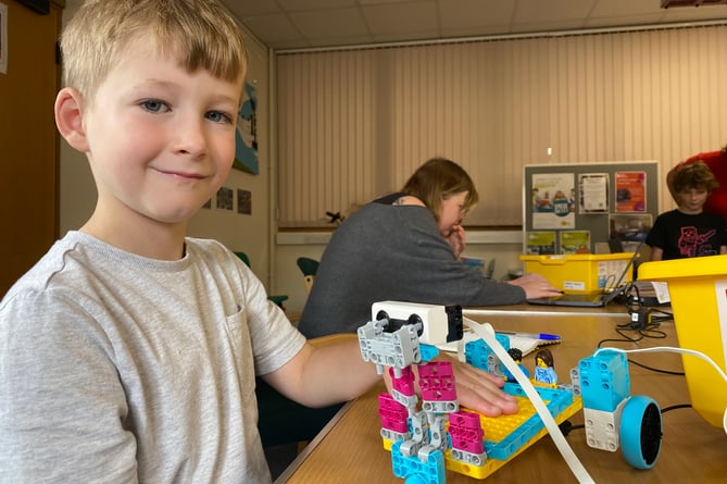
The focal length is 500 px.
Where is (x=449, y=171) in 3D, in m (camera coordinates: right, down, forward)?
(0.33, -0.27, 1.92)

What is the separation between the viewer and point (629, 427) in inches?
19.8

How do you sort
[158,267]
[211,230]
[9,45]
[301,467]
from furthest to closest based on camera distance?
[211,230]
[9,45]
[158,267]
[301,467]

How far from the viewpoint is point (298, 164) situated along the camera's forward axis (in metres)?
4.35

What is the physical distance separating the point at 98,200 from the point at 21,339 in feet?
0.79

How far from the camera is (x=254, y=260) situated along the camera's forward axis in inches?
161

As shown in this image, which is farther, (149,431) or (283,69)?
(283,69)

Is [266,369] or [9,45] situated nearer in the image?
[266,369]

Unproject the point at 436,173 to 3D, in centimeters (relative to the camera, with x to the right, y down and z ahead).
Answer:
(28, -26, 192)

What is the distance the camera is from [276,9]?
3.58 metres

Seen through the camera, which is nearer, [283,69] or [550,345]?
[550,345]

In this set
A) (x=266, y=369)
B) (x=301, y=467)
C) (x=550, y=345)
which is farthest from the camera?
(x=550, y=345)

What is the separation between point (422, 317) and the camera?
420 mm

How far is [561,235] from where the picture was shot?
12.3ft

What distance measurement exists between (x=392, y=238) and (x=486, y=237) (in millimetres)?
2582

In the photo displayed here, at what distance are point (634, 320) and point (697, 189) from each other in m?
2.07

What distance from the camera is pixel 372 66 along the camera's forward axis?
4223mm

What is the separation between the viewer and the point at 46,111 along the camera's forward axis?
7.30ft

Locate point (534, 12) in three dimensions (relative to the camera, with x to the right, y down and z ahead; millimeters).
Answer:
(1228, -1651, 3631)

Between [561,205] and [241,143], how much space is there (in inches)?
94.7

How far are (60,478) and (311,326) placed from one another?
1032 mm

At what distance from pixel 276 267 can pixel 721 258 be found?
404 centimetres

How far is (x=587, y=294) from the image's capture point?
1955 mm
